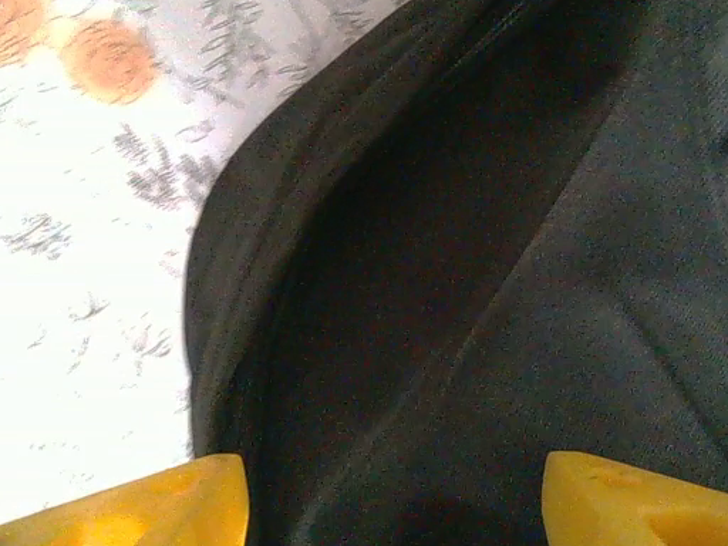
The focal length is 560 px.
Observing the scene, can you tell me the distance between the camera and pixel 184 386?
0.221 meters

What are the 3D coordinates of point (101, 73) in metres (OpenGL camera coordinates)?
(-0.090, 0.069, -0.193)

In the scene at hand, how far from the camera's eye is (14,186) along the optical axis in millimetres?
194

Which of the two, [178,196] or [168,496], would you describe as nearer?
[168,496]

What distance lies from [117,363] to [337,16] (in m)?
0.155

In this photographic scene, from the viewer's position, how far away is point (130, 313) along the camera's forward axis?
21.1 cm

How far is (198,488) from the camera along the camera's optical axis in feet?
0.258

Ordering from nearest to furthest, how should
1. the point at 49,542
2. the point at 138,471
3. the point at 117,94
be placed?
1. the point at 49,542
2. the point at 117,94
3. the point at 138,471

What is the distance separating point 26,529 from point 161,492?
1.6 cm

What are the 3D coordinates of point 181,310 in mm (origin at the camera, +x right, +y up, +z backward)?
(-70, -14, -215)

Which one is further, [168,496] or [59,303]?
[59,303]

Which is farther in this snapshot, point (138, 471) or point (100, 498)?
point (138, 471)

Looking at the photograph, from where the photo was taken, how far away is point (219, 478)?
8.2 cm

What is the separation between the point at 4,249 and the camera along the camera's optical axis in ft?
0.647

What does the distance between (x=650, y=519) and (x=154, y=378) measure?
0.191 meters

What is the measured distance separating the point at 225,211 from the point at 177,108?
0.140ft

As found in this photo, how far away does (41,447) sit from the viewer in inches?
8.41

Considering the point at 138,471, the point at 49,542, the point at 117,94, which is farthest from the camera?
the point at 138,471

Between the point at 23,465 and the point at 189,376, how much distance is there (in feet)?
0.228

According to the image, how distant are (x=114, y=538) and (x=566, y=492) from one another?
0.210 ft

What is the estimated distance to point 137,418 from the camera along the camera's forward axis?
22.0 centimetres

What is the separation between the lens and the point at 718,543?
6.7cm

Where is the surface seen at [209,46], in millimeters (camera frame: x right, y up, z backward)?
(-55, 81, -199)
